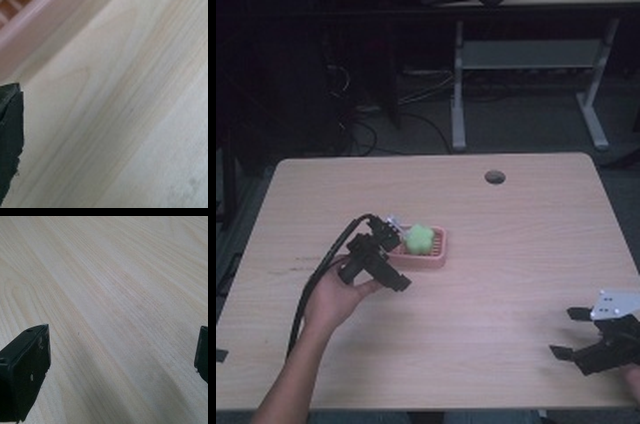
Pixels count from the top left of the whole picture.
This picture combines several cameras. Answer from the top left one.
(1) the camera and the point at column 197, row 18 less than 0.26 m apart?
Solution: Yes
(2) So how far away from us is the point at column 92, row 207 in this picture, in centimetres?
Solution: Approximately 16.2 cm
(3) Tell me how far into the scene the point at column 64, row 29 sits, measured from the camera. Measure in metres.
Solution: Approximately 0.164 m
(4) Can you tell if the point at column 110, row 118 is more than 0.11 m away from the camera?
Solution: Yes
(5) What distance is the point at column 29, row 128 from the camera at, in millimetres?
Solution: Approximately 161 mm
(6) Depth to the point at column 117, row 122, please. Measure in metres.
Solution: Approximately 0.164 m
